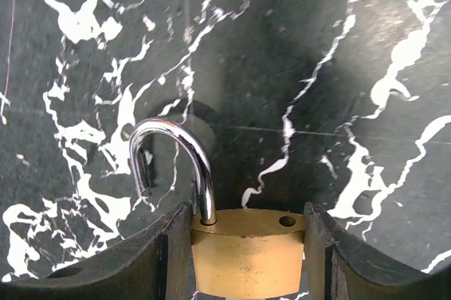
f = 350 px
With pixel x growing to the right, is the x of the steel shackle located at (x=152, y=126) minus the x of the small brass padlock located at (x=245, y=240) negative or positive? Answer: negative
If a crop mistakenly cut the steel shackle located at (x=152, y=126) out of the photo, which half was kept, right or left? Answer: right
